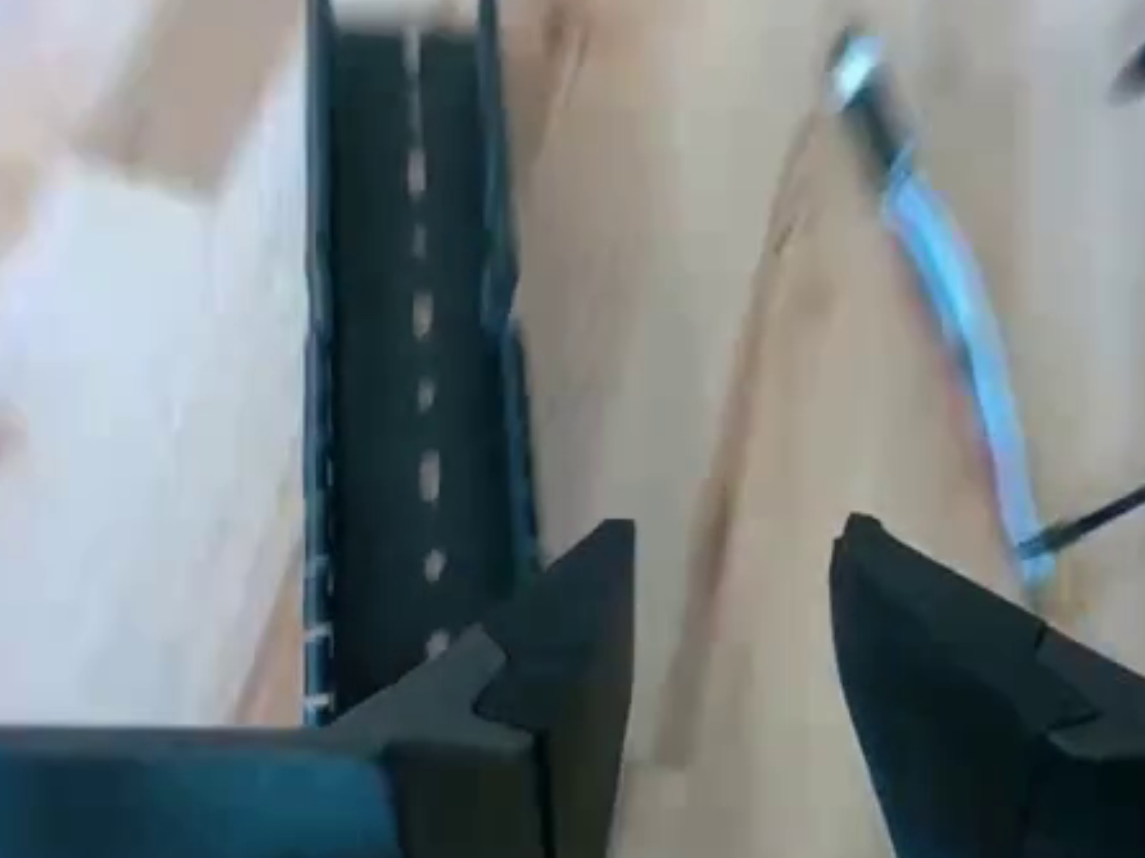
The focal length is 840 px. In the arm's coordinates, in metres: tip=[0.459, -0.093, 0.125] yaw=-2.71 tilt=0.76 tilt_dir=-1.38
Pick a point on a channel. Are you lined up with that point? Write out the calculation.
Channel: pixel (412, 353)
Spot straight below the gripper: (581, 655)
Gap right in the image ~ -0.054 m
Gap up in the image ~ 0.086 m
Image right, in the arm's axes = (cos(yaw), sin(yaw)) = (cos(-2.71), sin(-2.71)) = (-0.908, -0.418)
Image up, in the arm's axes = (-sin(yaw), cos(yaw)) = (0.418, -0.908)
Move = gap right * image right + gap up * image up = -0.054 * (-0.908, -0.418) + 0.086 * (0.418, -0.908) = (0.085, -0.056) m
Goal = tip + move = (0.459, -0.093) + (0.085, -0.056) = (0.544, -0.149) m
Length of the move = sqrt(0.085**2 + (-0.056)**2) = 0.102 m
Lined up (within 0.02 m)? 0.102 >= 0.02, so no
